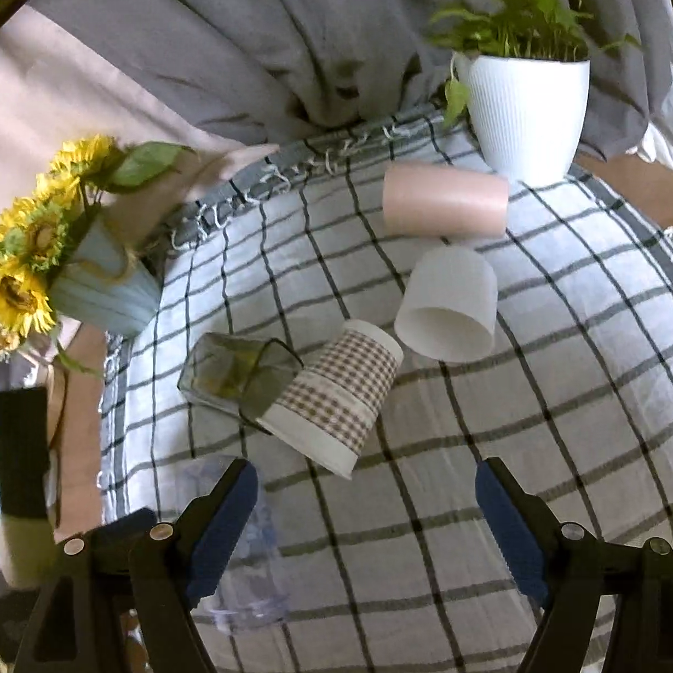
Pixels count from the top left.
| the tan paper cup at pixel x=326, y=415 width across (m) | 0.054 |
| the white planter at pixel x=526, y=106 depth estimate (m) | 0.202 |
| the tan paper cup at pixel x=326, y=415 depth (m) | 0.189 |
